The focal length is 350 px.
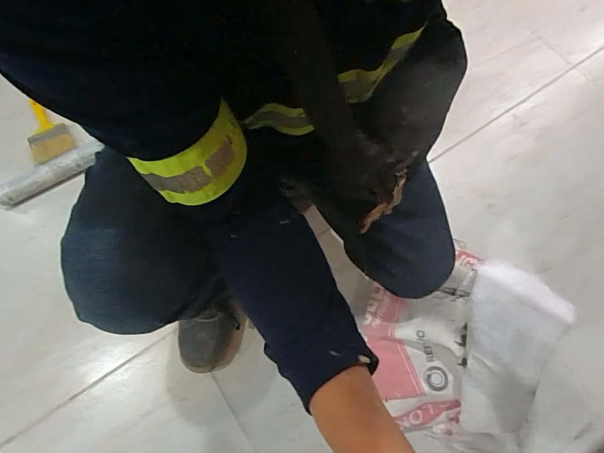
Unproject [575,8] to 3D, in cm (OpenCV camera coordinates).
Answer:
(81.5, -65.4, 109.5)

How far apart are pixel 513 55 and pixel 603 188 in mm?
457

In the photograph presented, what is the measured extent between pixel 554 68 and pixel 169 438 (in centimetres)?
132.1

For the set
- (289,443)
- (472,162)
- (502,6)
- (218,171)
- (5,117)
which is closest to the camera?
(218,171)

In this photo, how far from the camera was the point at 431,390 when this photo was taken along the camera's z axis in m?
0.622

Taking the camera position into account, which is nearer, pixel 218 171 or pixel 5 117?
pixel 218 171

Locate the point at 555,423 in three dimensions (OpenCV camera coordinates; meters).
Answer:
(0.507, 0.395, 0.732)

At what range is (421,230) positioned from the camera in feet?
1.715

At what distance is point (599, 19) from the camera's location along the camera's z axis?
1122 mm

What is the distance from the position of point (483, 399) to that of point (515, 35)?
3.425 ft

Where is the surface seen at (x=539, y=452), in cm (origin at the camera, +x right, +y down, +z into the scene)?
(46.2, 44.2, 71.1)

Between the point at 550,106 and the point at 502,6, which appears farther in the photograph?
the point at 502,6

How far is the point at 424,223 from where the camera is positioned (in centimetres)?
52.5

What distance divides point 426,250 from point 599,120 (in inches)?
30.94

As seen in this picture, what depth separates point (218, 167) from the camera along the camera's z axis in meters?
0.260

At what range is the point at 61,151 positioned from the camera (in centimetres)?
82.1

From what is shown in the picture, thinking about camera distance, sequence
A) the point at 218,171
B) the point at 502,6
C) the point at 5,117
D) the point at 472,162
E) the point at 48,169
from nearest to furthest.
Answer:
the point at 218,171
the point at 48,169
the point at 472,162
the point at 502,6
the point at 5,117

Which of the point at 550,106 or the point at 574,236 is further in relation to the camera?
the point at 550,106

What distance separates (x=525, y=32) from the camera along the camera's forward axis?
1.070 m

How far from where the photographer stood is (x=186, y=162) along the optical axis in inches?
9.55

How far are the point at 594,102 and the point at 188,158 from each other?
1.145 metres

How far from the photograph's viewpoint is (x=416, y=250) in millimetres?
520

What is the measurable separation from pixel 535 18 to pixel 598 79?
26.0 cm
